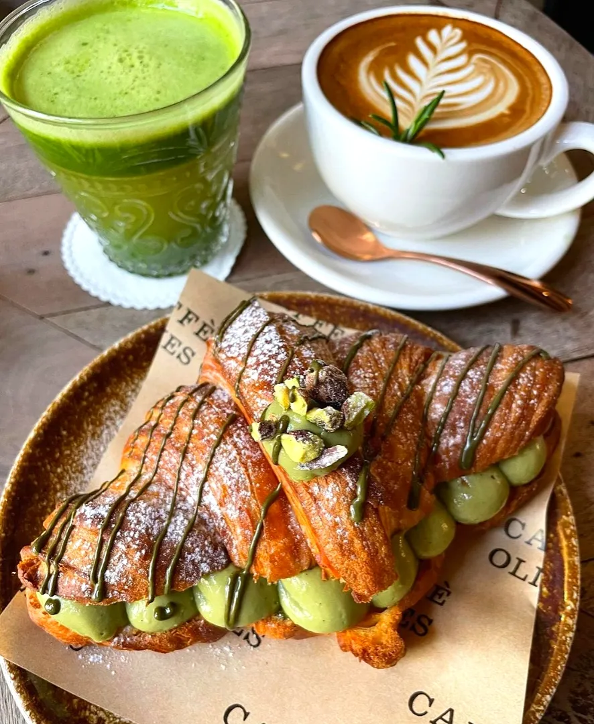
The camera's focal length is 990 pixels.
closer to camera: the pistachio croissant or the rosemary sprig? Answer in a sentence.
Between the rosemary sprig and the pistachio croissant, the nearer to the camera turns out to be the pistachio croissant.

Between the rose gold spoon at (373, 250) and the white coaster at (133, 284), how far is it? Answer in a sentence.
The straight-line distance between the white coaster at (133, 284) and the rose gold spoon at (373, 250) is 10.8 centimeters.

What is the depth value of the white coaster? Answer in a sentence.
The distance from the camera to the white coaster comes out to 43.9 centimeters.

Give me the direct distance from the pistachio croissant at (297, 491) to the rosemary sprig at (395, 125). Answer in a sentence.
distance from the pistachio croissant at (297, 491) to the rosemary sprig at (395, 125) is roughly 16.4 centimeters

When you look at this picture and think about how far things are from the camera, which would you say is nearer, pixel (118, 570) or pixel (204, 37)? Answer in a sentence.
When pixel (118, 570) and pixel (204, 37) are compared by distance to the camera, the closer is pixel (118, 570).

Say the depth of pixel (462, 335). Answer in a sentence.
Seen from the camera, pixel (462, 335) lies at a depth of 42.6 centimeters.

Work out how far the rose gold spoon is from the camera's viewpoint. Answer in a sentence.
The z-distance from the camera to the rose gold spoon is 44.1 centimeters.

